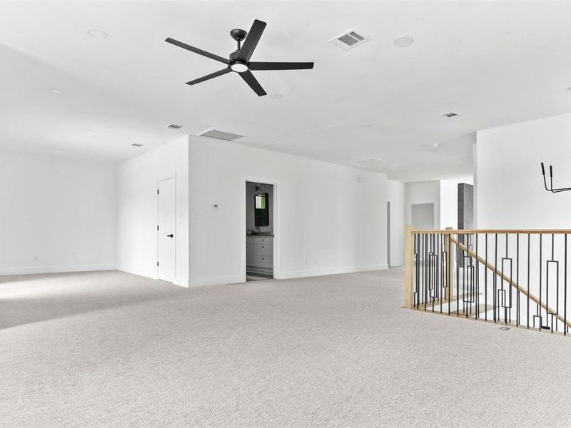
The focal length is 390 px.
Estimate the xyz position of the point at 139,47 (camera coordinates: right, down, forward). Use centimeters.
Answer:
(-135, -154, 362)

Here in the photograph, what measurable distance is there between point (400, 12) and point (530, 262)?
177 inches

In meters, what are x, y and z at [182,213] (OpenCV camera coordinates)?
(-1.85, -0.01, 7.01)

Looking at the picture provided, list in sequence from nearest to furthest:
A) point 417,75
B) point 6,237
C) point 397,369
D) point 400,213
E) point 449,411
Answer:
point 449,411, point 397,369, point 417,75, point 6,237, point 400,213

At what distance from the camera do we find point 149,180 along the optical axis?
26.8ft

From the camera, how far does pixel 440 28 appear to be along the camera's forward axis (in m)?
3.33

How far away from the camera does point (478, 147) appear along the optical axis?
6.52 metres

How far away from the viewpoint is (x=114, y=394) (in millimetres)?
2316

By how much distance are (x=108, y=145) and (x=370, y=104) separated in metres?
5.21

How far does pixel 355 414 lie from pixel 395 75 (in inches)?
136

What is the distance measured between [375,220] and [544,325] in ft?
17.1

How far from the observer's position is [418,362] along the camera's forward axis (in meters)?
2.98

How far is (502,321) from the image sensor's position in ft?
15.7

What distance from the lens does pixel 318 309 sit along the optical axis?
195 inches

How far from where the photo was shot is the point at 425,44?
11.8 ft

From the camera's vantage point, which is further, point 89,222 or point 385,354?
point 89,222

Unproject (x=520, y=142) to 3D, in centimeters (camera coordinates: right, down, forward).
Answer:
(355, -108, 605)

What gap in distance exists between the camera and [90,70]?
4123 mm

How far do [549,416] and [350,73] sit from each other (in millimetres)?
3413

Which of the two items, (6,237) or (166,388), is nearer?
(166,388)

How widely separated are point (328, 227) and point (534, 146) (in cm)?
445

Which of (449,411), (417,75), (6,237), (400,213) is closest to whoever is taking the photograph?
(449,411)

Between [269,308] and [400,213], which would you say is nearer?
[269,308]
